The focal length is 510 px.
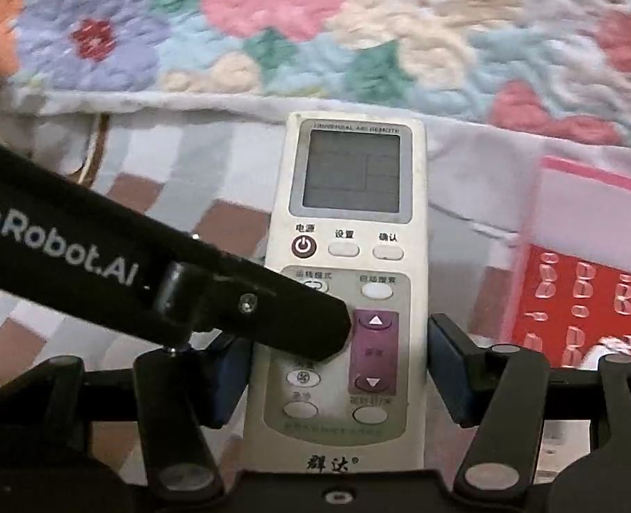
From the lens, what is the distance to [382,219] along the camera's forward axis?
155mm

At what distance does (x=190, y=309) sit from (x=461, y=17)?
0.342 m

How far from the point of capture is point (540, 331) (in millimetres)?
352

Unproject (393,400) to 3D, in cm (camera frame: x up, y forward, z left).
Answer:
(-3.8, 13.4, -2.0)

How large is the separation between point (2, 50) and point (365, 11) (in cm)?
37.5

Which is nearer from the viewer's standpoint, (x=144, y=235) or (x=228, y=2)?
(x=144, y=235)

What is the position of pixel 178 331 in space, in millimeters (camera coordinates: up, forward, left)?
(-13, 83, 23)

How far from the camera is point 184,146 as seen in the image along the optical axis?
0.537 m

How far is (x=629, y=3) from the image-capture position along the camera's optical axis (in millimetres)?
233

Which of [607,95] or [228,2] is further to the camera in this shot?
[228,2]

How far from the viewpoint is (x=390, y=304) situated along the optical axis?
0.144m

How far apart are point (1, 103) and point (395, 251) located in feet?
1.756

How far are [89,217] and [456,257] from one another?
15.70 inches

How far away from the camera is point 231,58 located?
45.1 centimetres

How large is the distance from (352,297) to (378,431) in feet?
0.125

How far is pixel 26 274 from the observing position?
65mm

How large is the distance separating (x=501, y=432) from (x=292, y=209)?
103 millimetres

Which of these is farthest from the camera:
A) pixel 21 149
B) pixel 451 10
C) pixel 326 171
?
pixel 21 149

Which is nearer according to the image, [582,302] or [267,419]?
[267,419]

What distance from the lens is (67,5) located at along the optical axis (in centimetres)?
42.1

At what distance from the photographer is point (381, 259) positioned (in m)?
0.149

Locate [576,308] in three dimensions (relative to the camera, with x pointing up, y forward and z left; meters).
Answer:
(-0.044, 0.361, -0.199)

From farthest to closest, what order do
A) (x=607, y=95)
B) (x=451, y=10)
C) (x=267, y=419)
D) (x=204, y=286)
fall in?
(x=451, y=10), (x=607, y=95), (x=267, y=419), (x=204, y=286)
